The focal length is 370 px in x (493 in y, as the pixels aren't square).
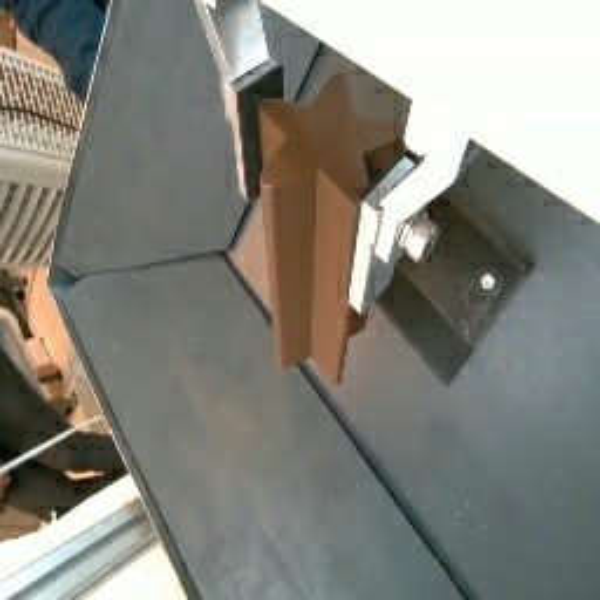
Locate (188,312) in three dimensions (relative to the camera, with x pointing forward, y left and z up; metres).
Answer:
(0.485, 0.138, -0.013)

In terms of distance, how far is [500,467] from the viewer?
344 millimetres

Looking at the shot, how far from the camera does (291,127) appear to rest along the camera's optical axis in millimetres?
131

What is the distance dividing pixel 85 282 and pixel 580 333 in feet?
1.868

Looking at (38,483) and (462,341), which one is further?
(38,483)

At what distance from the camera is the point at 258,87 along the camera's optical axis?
0.134m

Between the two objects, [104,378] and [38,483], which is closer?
[104,378]

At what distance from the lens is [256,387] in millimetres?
443

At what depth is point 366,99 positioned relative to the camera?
1.295 ft

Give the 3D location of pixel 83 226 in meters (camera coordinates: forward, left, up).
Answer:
(0.485, 0.280, 0.074)

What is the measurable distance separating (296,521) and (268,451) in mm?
64

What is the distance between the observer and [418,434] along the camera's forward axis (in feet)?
1.262

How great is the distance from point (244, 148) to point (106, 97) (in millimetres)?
371

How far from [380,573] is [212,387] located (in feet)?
0.786

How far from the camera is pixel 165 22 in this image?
399mm

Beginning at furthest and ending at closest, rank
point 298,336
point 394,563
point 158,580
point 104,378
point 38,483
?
point 38,483 → point 104,378 → point 158,580 → point 394,563 → point 298,336

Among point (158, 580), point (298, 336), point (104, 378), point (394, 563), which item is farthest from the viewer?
point (104, 378)

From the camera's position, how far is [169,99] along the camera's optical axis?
0.430 m

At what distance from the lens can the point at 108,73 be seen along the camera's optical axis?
415 mm

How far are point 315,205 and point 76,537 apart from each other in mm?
421

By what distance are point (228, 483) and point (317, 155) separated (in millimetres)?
349

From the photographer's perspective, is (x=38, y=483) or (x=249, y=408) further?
(x=38, y=483)

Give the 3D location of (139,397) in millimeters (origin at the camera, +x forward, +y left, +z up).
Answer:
(444, 187, -89)
